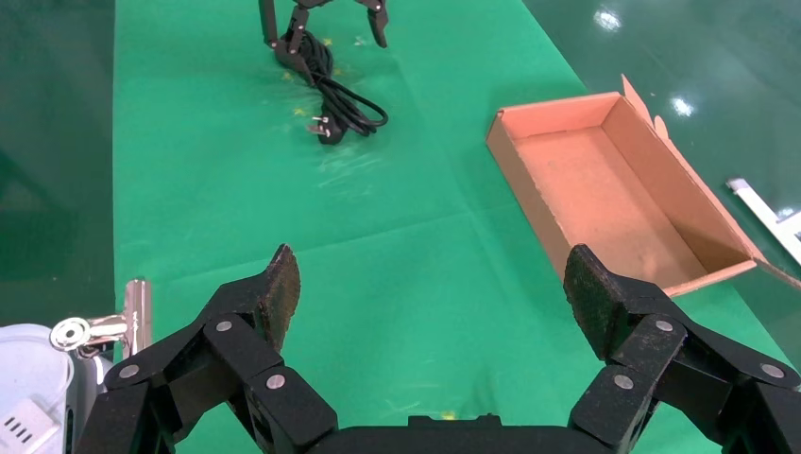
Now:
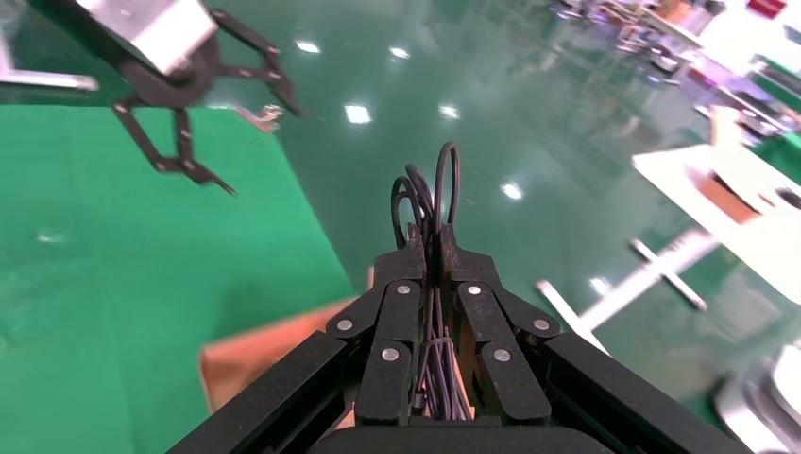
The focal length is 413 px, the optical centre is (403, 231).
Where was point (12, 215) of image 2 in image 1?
[337, 26]
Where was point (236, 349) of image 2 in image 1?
[518, 119]
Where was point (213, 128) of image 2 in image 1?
out of view
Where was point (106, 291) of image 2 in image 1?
[408, 81]
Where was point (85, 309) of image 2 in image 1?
[398, 90]
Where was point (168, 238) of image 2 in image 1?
[440, 51]
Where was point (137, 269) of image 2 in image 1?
[424, 69]
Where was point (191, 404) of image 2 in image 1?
[481, 161]
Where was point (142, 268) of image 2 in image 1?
[427, 68]
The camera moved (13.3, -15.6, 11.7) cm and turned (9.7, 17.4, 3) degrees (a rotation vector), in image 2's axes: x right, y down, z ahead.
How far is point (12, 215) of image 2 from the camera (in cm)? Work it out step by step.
Match in image 1: (337, 26)
Lens distortion: small
Corrected for the turn = (337, 26) rotated by (-9.7, -17.4, -3) degrees = (197, 99)
Parallax in x = 197 - 12 = 185 px
Pixels from centre = 197 - 403 = -206 px
Depth = (focal length · move right - pixels from centre · move ahead) / parallax = (413 · 13.3 - (-206) · 11.7) / 185 = (5492.9 - (-2410.2)) / 185 = 7903.1 / 185 = 42.7 cm
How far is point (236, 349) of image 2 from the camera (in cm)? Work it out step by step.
Match in image 1: (518, 119)
Lens distortion: small
Corrected for the turn = (518, 119) rotated by (-9.7, -17.4, -3) degrees = (384, 192)
Parallax in y = 192 - 349 = -157 px
Pixels from centre = 192 - 231 = -39 px
Depth = (focal length · move down - pixels from centre · move ahead) / parallax = (413 · (-15.6) - (-39) · 11.7) / (-157) = (-6442.8 - (-456.3)) / (-157) = -5986.5 / (-157) = 38.1 cm
